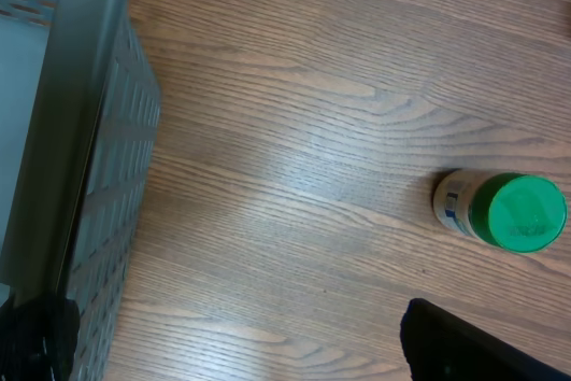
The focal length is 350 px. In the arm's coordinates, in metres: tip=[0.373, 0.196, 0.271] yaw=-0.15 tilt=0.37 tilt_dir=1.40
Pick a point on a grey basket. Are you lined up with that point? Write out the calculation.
Grey basket: at (73, 154)
Going straight down, the gripper lands at: (233, 198)
Error right in the picture ≈ -0.046 m
Error up in the picture ≈ 0.043 m
Picture right, in the arm's axes = (cos(yaw), sin(yaw)) = (cos(-0.15), sin(-0.15)) = (0.989, -0.149)
Picture up, in the arm's axes = (-sin(yaw), cos(yaw)) = (0.149, 0.989)
Move = error right × picture right + error up × picture up = -0.046 × (0.989, -0.149) + 0.043 × (0.149, 0.989) = (-0.039, 0.049) m
Goal = tip + move = (0.373, 0.196) + (-0.039, 0.049) = (0.334, 0.245) m
Distance to move = √((-0.039)² + 0.049²) = 0.063 m
Lined up (within 0.02 m)? 0.063 ≥ 0.02, so no
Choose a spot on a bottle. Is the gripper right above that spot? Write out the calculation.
Bottle: at (503, 208)
Going straight down, the gripper lands at: (233, 198)
Error right in the picture ≈ 0.223 m
Error up in the picture ≈ 0.003 m
Picture right, in the arm's axes = (cos(yaw), sin(yaw)) = (cos(-0.15), sin(-0.15)) = (0.989, -0.149)
Picture up, in the arm's axes = (-sin(yaw), cos(yaw)) = (0.149, 0.989)
Move = error right × picture right + error up × picture up = 0.223 × (0.989, -0.149) + 0.003 × (0.149, 0.989) = (0.221, -0.030) m
Goal = tip + move = (0.373, 0.196) + (0.221, -0.030) = (0.594, 0.166) m
Distance to move = √(0.221² + (-0.030)²) = 0.223 m
Lined up (within 0.02 m)? 0.223 ≥ 0.02, so no
